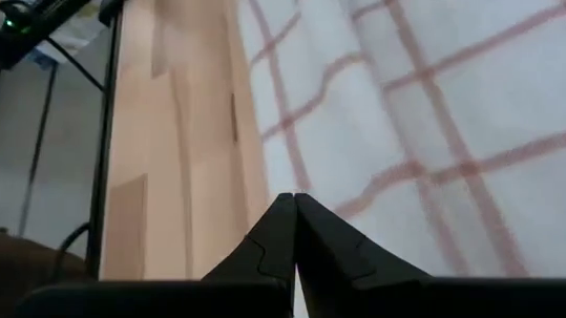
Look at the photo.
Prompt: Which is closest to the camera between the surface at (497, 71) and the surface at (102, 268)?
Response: the surface at (497, 71)

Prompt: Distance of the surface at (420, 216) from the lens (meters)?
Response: It's roughly 0.144 m from the lens.

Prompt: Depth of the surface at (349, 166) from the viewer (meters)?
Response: Approximately 0.163 m.

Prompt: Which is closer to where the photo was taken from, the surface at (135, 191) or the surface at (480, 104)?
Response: The surface at (480, 104), I think.

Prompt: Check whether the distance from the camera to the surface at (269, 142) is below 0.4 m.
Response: Yes

